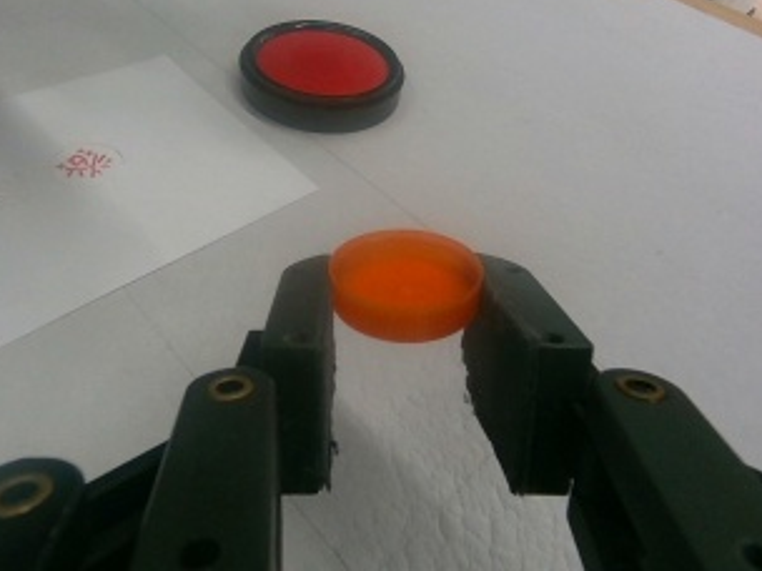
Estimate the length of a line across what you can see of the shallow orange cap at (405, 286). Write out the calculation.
Real size ≈ 2.3 cm
Opposite edges: (332, 286), (480, 286)
Size in pixels = 480 - 332 = 148 px
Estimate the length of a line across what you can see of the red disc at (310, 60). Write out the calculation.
Real size ≈ 5.5 cm
Opposite edges: (260, 50), (388, 76)
Size in pixels = √((388 - 260)² + (76 - 50)²) = 131 px
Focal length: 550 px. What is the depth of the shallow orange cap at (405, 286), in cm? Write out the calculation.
Distance = focal length × real size / size in pixels = 550 × 2.3 / 148 = 8.5 cm
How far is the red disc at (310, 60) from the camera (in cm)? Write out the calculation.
Distance = focal length × real size / size in pixels = 550 × 5.5 / 131 = 23.1 cm
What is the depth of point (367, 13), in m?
0.289
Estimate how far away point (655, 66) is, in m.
0.288
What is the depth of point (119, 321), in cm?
14.9
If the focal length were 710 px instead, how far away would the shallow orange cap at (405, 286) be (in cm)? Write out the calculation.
Distance = focal length × real size / size in pixels = 710 × 2.3 / 148 = 11.0 cm
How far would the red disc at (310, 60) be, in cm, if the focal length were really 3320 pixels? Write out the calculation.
Distance = focal length × real size / size in pixels = 3320 × 5.5 / 131 = 139.4 cm
